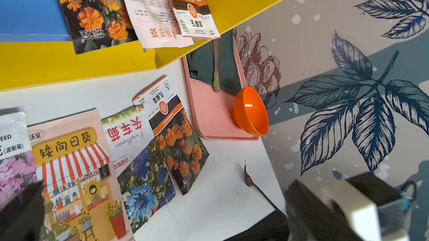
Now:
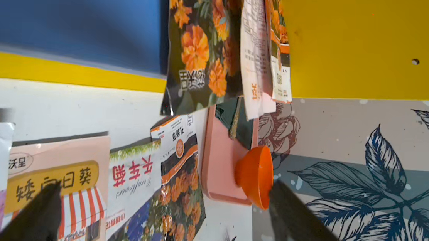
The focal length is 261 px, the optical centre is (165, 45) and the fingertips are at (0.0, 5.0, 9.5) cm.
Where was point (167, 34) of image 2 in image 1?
[63, 15]
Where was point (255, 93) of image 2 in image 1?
[155, 34]
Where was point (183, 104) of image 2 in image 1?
[86, 45]
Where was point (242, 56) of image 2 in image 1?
[132, 14]
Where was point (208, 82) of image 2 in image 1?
[108, 34]
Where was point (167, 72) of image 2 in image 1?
[70, 33]
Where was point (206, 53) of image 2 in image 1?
[99, 19]
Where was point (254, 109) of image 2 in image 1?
[155, 43]
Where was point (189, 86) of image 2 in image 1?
[90, 37]
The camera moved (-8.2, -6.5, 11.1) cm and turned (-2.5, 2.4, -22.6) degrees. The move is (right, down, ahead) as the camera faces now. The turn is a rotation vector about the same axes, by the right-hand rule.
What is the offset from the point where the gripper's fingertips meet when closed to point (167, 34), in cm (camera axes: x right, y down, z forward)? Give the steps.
Match in image 1: (63, 15)
Lens distortion: small
Corrected for the turn = (63, 15) rotated by (2.5, -2.4, 22.6) degrees = (72, -37)
Shift in x = 72 - 167 = -95 px
Pixels from centre = 72 - 165 = -93 px
Depth = (focal length * move right - pixels from centre * move ahead) / shift = (261 * (-8.2) - (-93) * 11.1) / (-95) = (-2140.2 - (-1032.3)) / (-95) = -1107.9 / (-95) = 11.7 cm
Right of the camera = (x - centre x) * depth / focal length = (167 - 165) * 11.7 / 261 = 0.1 cm
Down from the camera = (y - centre y) * depth / focal length = (34 - 45) * 11.7 / 261 = -0.5 cm
Offset = (right, down, depth) - fingertips = (0.1, -0.5, 11.7) - (0.0, 5.0, 9.5) = (0.1, -5.5, 2.2) cm
If I closed now, would that point be between the fingertips? no
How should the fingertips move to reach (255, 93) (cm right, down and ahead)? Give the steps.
Match in image 1: (155, 34)
Lens distortion: small
Corrected for the turn = (155, 34) rotated by (2.5, -2.4, 22.6) degrees = (152, 18)
Shift in x = 152 - 255 = -103 px
Pixels from centre = 152 - 165 = -13 px
Depth = (focal length * move right - pixels from centre * move ahead) / shift = (261 * (-8.2) - (-13) * 11.1) / (-103) = (-2140.2 - (-144.3)) / (-103) = -1995.9 / (-103) = 19.4 cm
Right of the camera ≈ 6.7 cm
Down from the camera ≈ 3.4 cm
Offset = (right, down, depth) - fingertips = (6.7, 3.4, 19.4) - (0.0, 5.0, 9.5) = (6.7, -1.6, 9.9) cm
If I closed now, would that point be between the fingertips? no
